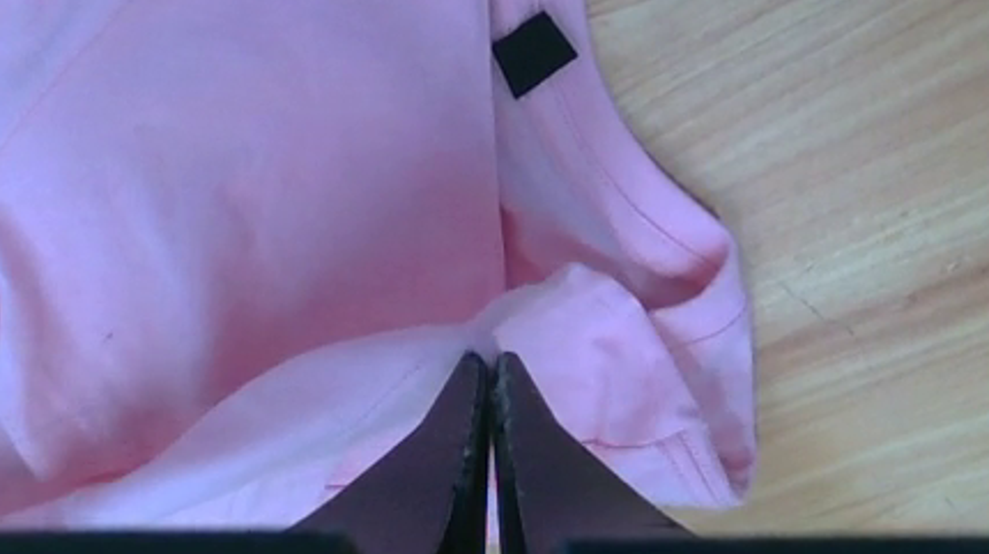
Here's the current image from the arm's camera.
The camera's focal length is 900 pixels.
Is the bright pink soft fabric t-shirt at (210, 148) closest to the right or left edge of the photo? left
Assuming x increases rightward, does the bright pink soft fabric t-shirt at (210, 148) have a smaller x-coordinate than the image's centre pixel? yes
